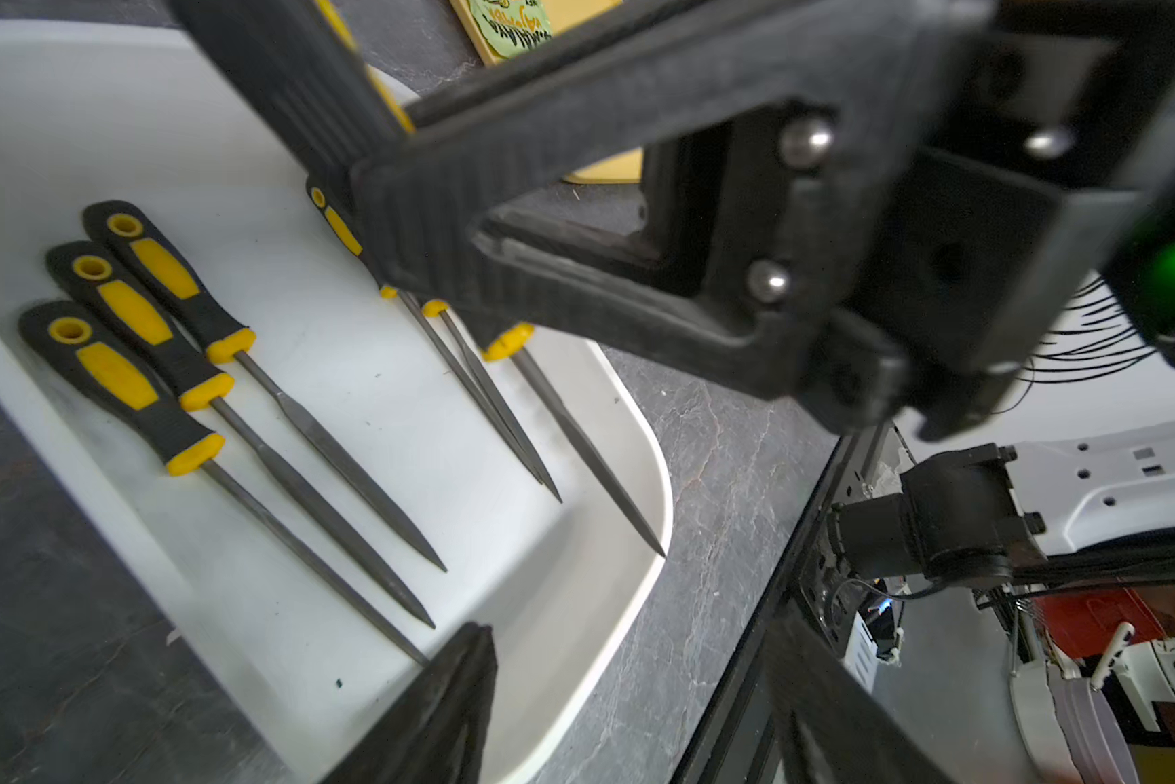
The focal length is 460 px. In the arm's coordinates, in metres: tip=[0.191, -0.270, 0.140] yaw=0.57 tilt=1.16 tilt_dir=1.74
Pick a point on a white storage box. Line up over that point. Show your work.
White storage box: pixel (646, 462)
Spot straight below the gripper: (413, 656)
Error right in the picture: about 0.072 m
Error up in the picture: about 0.076 m
Picture right, in the arm's axes = (cos(yaw), sin(yaw)) = (cos(0.57), sin(0.57)) = (0.842, 0.540)
Picture up, in the arm's axes = (-sin(yaw), cos(yaw)) = (-0.540, 0.842)
Move = error right * picture right + error up * picture up = 0.072 * (0.842, 0.540) + 0.076 * (-0.540, 0.842) = (0.020, 0.103) m
Target = tip + move = (0.191, -0.270) + (0.020, 0.103) = (0.211, -0.167) m
Length of the move = sqrt(0.020^2 + 0.103^2) = 0.105 m
Lined up already (within 0.02 m)? 0.105 >= 0.02, so no
